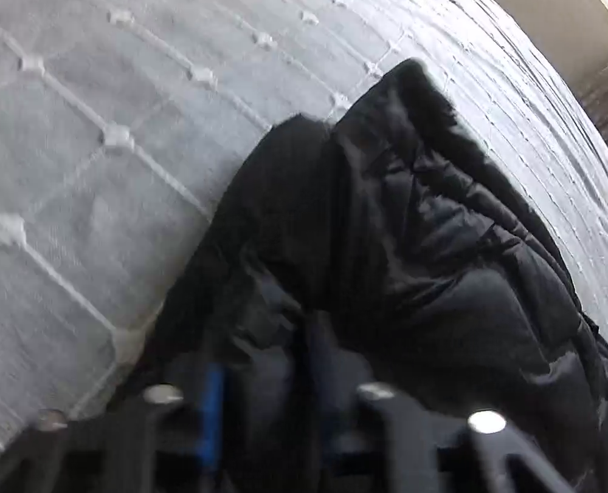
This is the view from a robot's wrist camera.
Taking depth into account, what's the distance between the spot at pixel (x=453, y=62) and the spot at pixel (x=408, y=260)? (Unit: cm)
~31.1 cm
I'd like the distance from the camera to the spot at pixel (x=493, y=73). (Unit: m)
That's 0.436 m.
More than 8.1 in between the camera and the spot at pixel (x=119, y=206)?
no
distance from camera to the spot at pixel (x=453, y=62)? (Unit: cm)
36.0 cm.
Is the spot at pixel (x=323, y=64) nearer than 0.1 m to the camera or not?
no
